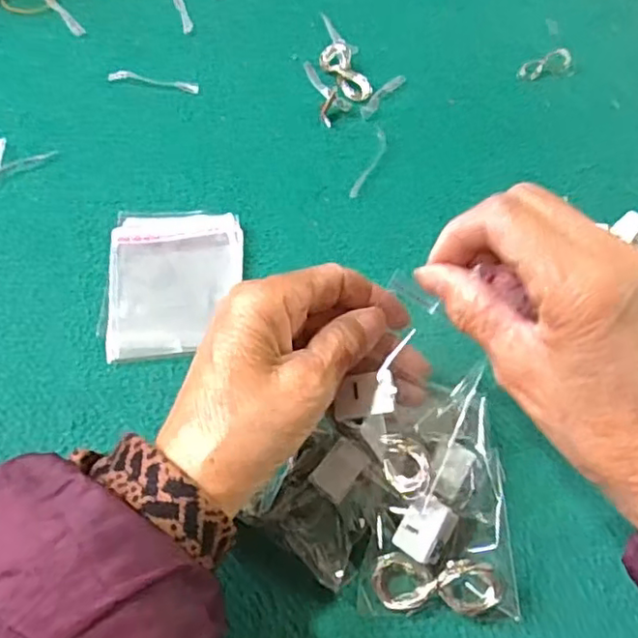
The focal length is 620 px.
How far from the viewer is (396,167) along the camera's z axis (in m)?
0.42

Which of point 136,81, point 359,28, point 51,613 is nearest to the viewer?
point 51,613

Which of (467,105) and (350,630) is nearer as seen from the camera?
(350,630)

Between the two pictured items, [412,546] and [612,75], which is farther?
[612,75]

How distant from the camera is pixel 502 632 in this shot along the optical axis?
10.81 inches

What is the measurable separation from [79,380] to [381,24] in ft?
1.23

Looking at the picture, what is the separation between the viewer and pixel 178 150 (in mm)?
418

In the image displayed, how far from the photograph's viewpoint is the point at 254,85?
458 millimetres

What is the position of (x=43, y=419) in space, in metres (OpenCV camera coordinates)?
(-0.138, 0.050, 0.313)

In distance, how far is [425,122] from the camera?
0.45 metres

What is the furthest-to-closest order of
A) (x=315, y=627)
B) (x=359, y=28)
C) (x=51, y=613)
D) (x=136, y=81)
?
(x=359, y=28)
(x=136, y=81)
(x=315, y=627)
(x=51, y=613)

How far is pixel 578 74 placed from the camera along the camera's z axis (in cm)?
48.3

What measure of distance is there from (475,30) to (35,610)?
1.672ft

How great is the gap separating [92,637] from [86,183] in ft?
0.94

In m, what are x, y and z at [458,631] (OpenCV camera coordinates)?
(0.061, 0.137, 0.273)

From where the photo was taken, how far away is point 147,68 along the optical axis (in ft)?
1.51

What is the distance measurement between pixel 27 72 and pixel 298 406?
36.6cm

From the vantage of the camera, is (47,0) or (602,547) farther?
(47,0)

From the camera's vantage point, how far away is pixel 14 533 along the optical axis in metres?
0.20

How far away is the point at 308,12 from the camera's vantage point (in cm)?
51.3

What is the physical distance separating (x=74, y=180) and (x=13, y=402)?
154mm

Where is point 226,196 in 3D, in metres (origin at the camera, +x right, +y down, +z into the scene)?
(-0.059, -0.078, 0.399)

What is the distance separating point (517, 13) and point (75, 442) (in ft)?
1.61
